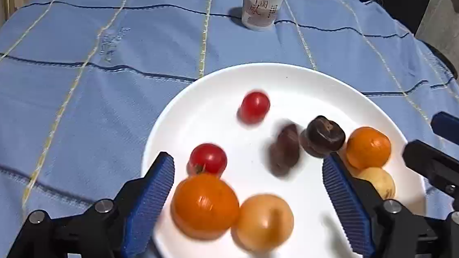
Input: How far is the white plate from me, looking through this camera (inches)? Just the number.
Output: 8.2
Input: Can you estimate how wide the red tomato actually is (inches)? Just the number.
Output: 1.0
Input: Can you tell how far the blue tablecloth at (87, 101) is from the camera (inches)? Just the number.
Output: 9.2
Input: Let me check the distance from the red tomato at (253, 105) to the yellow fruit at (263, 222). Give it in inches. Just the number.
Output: 4.4
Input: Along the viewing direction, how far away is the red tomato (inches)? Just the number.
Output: 9.2
